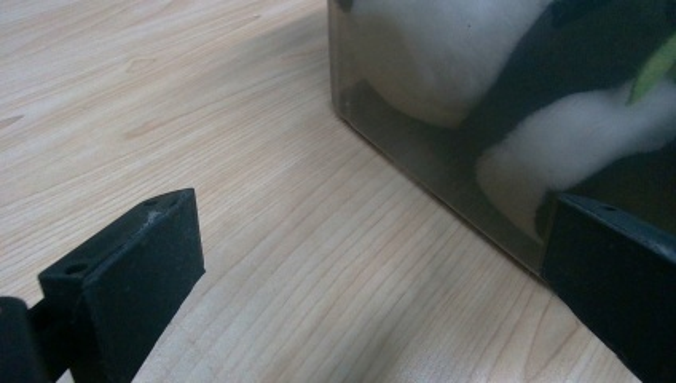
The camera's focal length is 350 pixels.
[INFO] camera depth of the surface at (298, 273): 15.6 centimetres
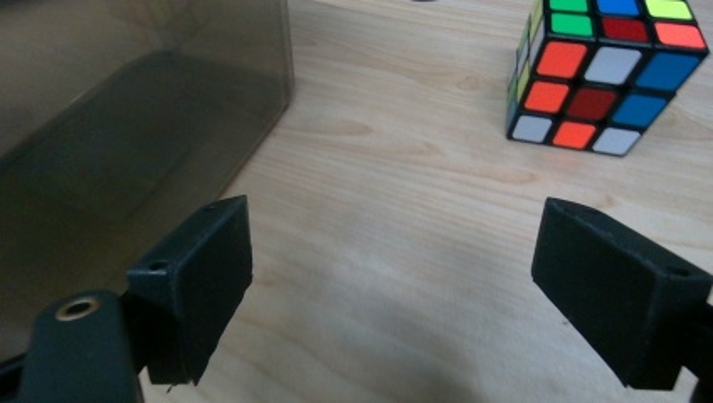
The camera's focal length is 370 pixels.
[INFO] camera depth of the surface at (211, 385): 12.4 centimetres
